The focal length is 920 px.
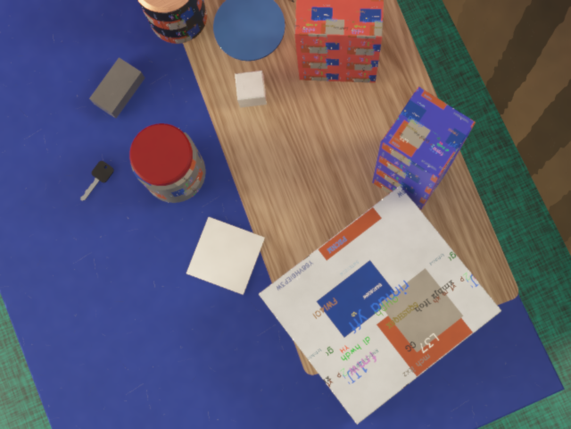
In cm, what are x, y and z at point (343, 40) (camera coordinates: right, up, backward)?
(6.3, 19.1, -101.0)

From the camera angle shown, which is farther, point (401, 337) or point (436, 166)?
point (401, 337)

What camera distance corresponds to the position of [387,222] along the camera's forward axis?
3.348 feet

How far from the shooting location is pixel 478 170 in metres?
2.028

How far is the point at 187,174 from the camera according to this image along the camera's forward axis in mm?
1050

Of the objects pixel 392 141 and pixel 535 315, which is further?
pixel 535 315

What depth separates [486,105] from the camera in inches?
80.80

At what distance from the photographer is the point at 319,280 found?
1.013 meters

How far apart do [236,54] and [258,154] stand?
5.19 inches

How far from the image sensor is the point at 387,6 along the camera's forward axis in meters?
1.165

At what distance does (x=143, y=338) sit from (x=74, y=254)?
135 millimetres

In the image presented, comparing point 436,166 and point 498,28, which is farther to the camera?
point 498,28

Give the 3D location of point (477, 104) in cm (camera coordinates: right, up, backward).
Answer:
(43.0, 24.6, -205.4)

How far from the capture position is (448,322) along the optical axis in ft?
3.274

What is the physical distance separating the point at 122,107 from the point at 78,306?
0.828 ft

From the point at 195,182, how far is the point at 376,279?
0.813 feet

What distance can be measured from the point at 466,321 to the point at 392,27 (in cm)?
39.2

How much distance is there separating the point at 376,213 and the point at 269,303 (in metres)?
0.155

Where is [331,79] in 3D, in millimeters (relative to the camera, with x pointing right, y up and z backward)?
(57, 168, -1142)

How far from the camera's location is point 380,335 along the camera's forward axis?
0.999 meters

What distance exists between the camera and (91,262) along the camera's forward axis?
112.6cm

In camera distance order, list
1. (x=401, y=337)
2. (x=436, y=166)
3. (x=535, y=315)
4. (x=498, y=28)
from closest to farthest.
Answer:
(x=436, y=166)
(x=401, y=337)
(x=498, y=28)
(x=535, y=315)

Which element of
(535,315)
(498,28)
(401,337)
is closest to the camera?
(401,337)
